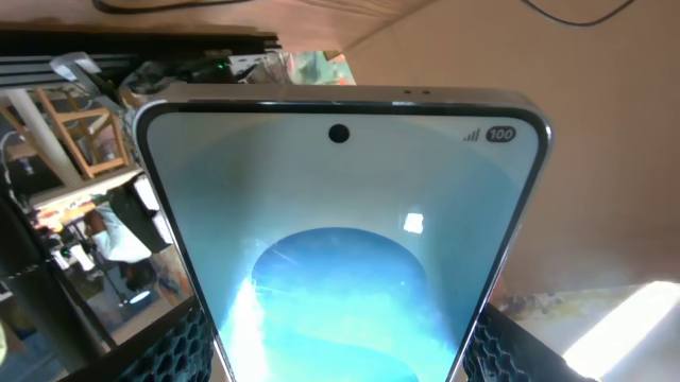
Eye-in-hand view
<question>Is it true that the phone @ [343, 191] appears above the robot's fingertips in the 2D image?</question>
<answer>Yes.</answer>
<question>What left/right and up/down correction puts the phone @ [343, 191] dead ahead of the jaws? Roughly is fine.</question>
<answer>Correction is 0.00 metres right and 0.04 metres up.</answer>
